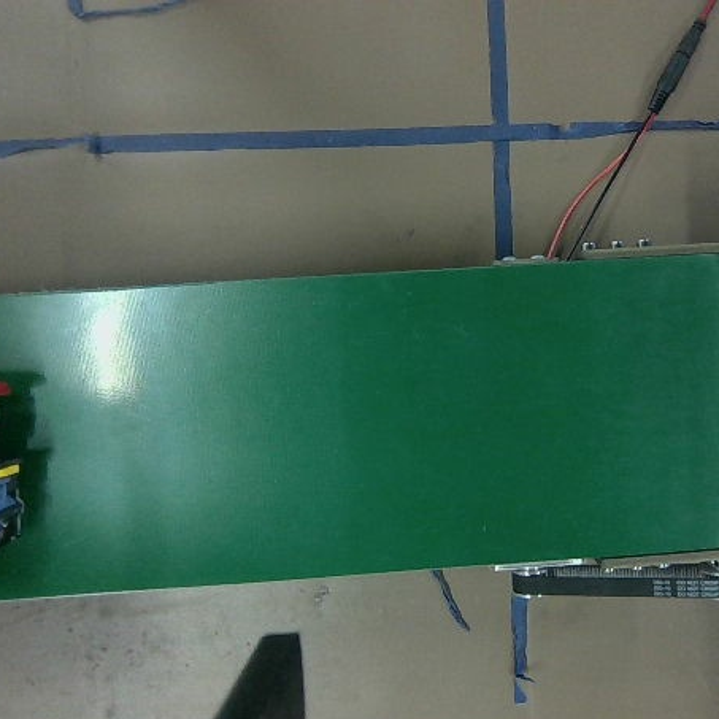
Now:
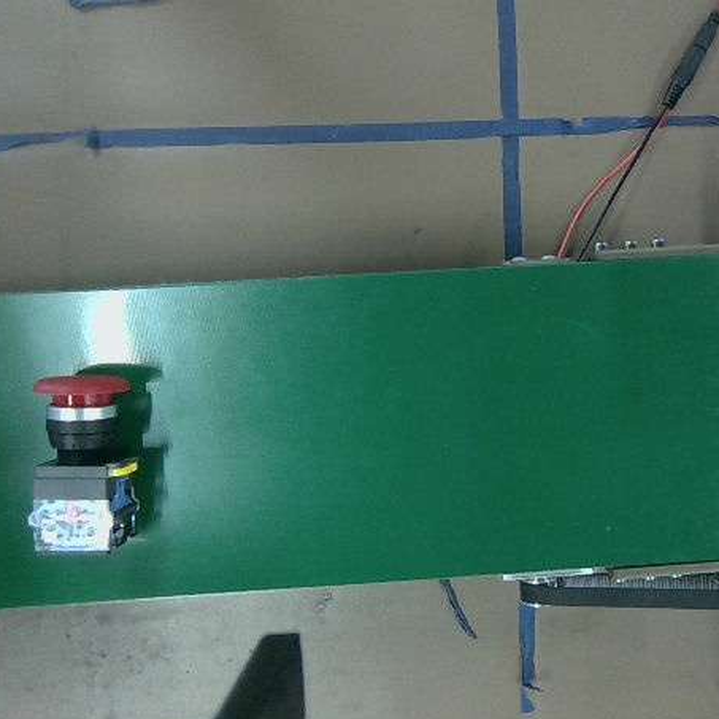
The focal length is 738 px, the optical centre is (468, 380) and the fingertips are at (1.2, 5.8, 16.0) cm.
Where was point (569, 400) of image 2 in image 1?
[556, 396]
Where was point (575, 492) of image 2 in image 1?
[563, 485]
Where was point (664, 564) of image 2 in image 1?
[651, 554]
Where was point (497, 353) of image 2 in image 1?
[487, 349]
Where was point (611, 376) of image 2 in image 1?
[599, 372]
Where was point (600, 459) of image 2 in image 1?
[588, 452]
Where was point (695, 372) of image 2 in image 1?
[680, 368]
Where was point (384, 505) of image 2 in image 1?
[377, 498]
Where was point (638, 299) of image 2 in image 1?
[625, 296]
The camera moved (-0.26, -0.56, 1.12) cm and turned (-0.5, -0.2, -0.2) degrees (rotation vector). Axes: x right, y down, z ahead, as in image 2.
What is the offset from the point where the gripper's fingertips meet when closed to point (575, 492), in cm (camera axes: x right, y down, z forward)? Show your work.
Match in image 1: (563, 485)
Lens distortion: small, but the parallax is too slight for a reliable depth
Depth ~ 36.3 cm
Right of the camera = (x - centre x) * depth / focal length = (575 - 468) * 36.3 / 738 = 5.3 cm
Down from the camera = (y - centre y) * depth / focal length = (492 - 380) * 36.3 / 738 = 5.5 cm
From the fingertips = (right, down, depth) - fingertips = (5.3, 5.5, 36.3) - (1.2, 5.8, 16.0) = (4.1, -0.3, 20.3) cm
Between the fingers? no
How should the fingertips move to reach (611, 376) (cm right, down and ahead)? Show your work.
Match in image 1: (599, 372)
Lens distortion: small, but the parallax is too slight for a reliable depth
Depth ~ 36.2 cm
Right of the camera = (x - centre x) * depth / focal length = (611 - 468) * 36.2 / 738 = 7.0 cm
Down from the camera = (y - centre y) * depth / focal length = (376 - 380) * 36.2 / 738 = -0.2 cm
From the fingertips = (right, down, depth) - fingertips = (7.0, -0.2, 36.2) - (1.2, 5.8, 16.0) = (5.8, -6.0, 20.2) cm
Between the fingers? no
